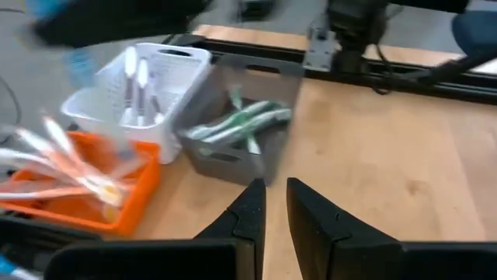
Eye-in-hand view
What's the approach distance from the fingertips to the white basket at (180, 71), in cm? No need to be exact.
37
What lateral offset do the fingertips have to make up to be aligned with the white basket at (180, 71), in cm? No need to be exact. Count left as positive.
+14
